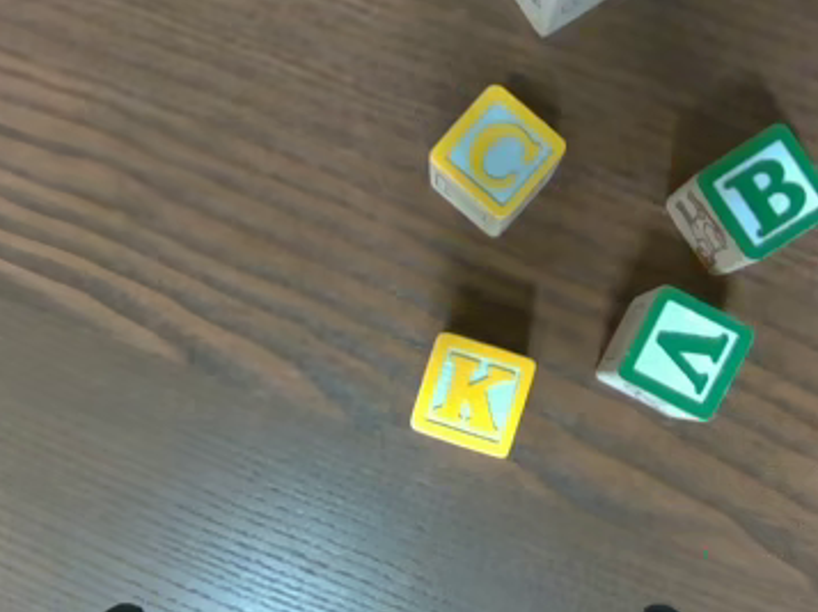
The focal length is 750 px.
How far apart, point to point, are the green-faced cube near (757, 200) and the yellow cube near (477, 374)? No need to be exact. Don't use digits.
Nine centimetres

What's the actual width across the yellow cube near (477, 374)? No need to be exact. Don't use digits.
Three centimetres

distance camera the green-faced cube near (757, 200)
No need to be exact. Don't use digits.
Twenty-one centimetres

